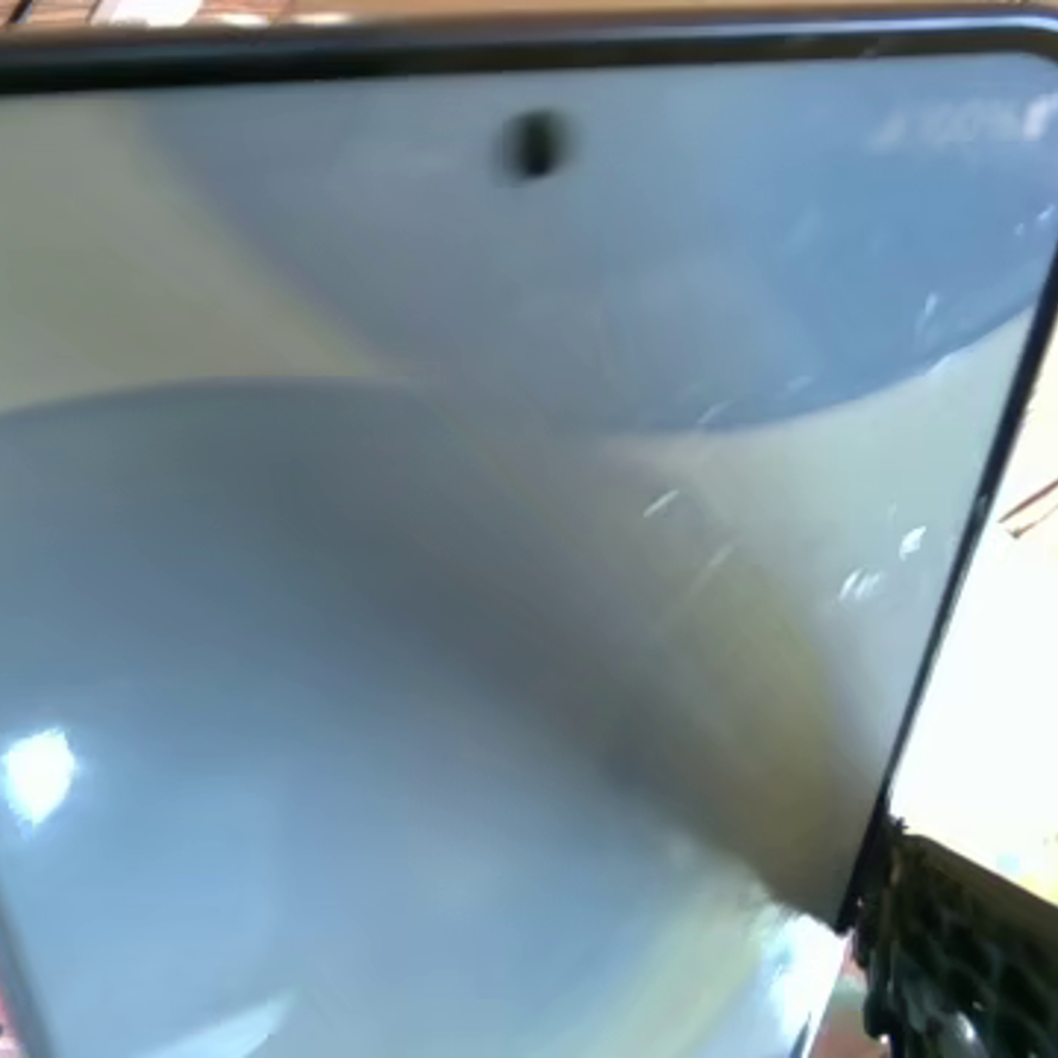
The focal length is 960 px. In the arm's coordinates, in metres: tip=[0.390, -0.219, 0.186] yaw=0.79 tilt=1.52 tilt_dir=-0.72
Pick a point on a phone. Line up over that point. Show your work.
Phone: pixel (404, 377)
Going straight down, the gripper lands at: (401, 868)
Gap right in the image ≈ 0.039 m
Gap up in the image ≈ 0.006 m
Image right, in the arm's axes = (cos(yaw), sin(yaw)) = (cos(0.79), sin(0.79)) = (0.704, 0.710)
Image up, in the arm's axes = (-sin(yaw), cos(yaw)) = (-0.710, 0.704)
Move = gap right * image right + gap up * image up = 0.039 * (0.704, 0.710) + 0.006 * (-0.710, 0.704) = (0.023, 0.032) m
Target = tip + move = (0.390, -0.219) + (0.023, 0.032) = (0.413, -0.187) m
Length of the move = sqrt(0.023^2 + 0.032^2) = 0.039 m
Lined up to begin with (within 0.02 m)? 0.039 >= 0.02, so no
